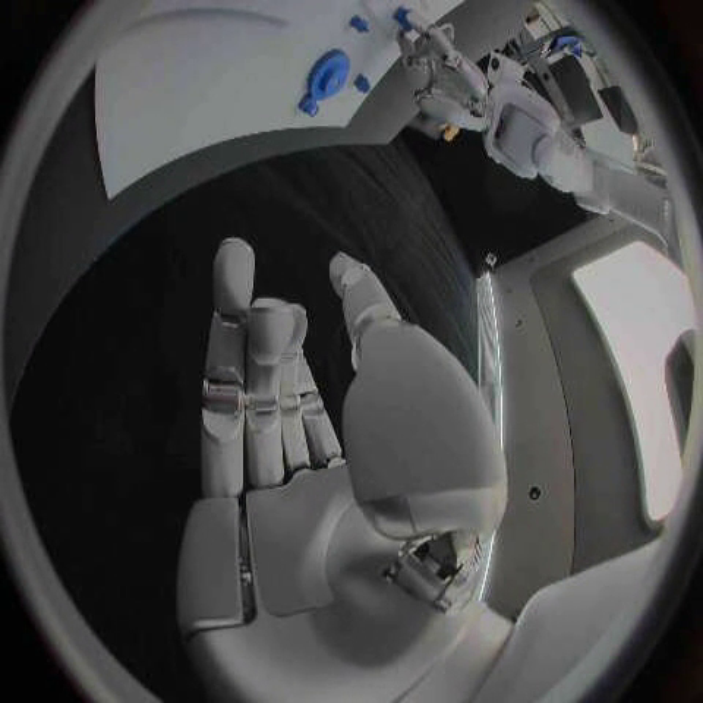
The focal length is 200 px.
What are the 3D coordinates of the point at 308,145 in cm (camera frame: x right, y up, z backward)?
(-6.9, 30.2, -28.5)

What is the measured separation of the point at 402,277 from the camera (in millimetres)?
1141

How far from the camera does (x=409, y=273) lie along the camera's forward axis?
121.3 centimetres

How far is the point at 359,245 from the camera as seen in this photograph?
93.3 cm

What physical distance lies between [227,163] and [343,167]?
1.049 m

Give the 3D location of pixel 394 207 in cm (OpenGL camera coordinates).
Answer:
(35.4, 83.5, -126.8)

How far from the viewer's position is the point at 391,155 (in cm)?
147.7

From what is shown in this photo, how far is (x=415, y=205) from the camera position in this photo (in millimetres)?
1538

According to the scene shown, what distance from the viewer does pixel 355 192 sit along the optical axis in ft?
3.266

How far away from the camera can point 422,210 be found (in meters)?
1.636

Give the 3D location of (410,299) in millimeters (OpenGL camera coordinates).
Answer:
(397, 252, -1157)

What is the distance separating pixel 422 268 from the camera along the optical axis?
53.42 inches

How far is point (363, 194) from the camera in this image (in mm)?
1049
